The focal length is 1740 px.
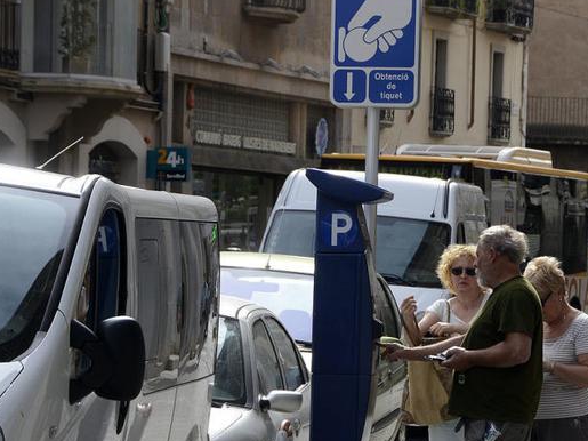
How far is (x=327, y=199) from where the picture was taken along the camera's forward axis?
7.90 meters

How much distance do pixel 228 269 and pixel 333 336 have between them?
225 inches

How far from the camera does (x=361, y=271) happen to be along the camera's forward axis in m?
7.93

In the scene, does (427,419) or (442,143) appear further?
(442,143)

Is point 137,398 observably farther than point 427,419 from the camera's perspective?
No

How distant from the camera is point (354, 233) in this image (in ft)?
25.9

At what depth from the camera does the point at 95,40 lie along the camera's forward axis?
92.0ft

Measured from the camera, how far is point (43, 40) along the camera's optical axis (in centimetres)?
2760

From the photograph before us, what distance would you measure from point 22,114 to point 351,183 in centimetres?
2016

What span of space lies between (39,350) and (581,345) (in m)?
3.74

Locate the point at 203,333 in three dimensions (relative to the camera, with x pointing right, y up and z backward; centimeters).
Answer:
(-41, -52, -799)

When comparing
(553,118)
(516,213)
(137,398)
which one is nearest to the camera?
(137,398)

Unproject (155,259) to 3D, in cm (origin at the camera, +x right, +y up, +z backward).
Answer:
(-56, -16, -705)

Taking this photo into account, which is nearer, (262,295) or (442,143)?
(262,295)

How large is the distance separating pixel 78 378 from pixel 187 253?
2.00 m

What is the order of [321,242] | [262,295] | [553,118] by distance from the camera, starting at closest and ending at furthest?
[321,242] → [262,295] → [553,118]

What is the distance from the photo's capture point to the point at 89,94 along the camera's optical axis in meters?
27.6

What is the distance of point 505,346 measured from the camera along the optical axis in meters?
7.66

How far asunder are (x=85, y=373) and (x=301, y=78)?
30.3 metres

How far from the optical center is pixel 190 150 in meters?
30.9

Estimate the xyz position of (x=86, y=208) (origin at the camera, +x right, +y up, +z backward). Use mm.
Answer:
(-742, 43, -6229)

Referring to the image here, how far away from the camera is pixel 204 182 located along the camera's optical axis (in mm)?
32582

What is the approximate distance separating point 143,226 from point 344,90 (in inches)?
111
